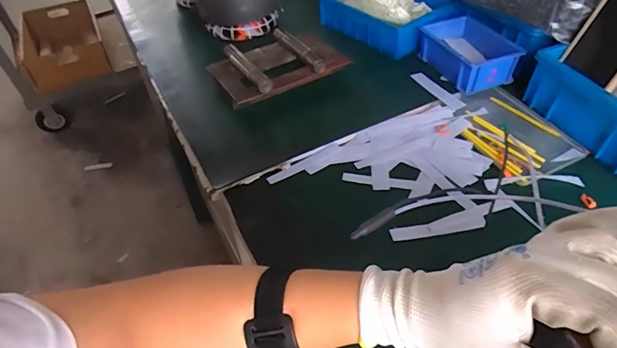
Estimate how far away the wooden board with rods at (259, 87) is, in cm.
64.6
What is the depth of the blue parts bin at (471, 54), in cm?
64.5
